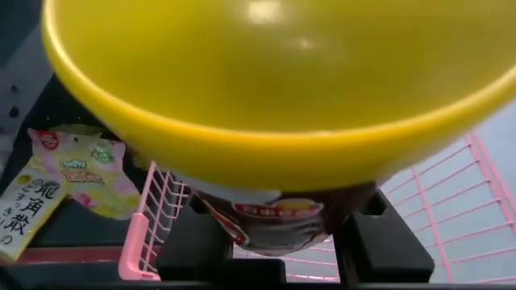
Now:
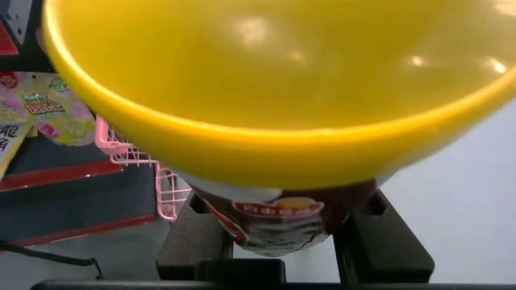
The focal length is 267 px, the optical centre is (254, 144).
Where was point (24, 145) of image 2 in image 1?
[57, 211]
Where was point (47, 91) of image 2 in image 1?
[88, 159]
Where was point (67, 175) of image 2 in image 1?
[96, 256]
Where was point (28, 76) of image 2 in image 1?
[70, 139]
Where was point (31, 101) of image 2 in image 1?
[68, 167]
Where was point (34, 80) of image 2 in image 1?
[76, 143]
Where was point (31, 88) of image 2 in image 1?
[72, 152]
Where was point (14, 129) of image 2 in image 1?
[53, 188]
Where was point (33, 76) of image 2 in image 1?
[75, 139]
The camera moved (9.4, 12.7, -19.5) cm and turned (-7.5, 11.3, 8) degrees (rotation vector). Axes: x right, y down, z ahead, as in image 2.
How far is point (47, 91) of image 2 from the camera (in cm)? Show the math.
Same point in image 1: (88, 159)
Lens distortion: small
With the camera's turn undone = (88, 159) rotated by (7.5, -11.3, -8) degrees = (7, 154)
Shift in y = 154 − 91 = 63 px
Pixels from centre = 154 − 144 = 10 px
Depth = (focal length × move down − pixels from centre × move ahead) ÷ shift = (267 × 12.7 − 10 × (-19.5)) ÷ 63 = (3390.9 − (-195)) ÷ 63 = 3585.9 ÷ 63 = 56.9 cm
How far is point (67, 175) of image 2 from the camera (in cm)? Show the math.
Same point in image 1: (96, 256)
Lens distortion: small
With the camera's turn undone = (96, 256) rotated by (7.5, -11.3, -8) degrees = (44, 256)
Shift in y = 256 − 175 = 81 px
Pixels from centre = 256 − 144 = 112 px
Depth = (focal length × move down − pixels from centre × move ahead) ÷ shift = (267 × 12.7 − 112 × (-19.5)) ÷ 81 = (3390.9 − (-2184)) ÷ 81 = 5574.9 ÷ 81 = 68.8 cm
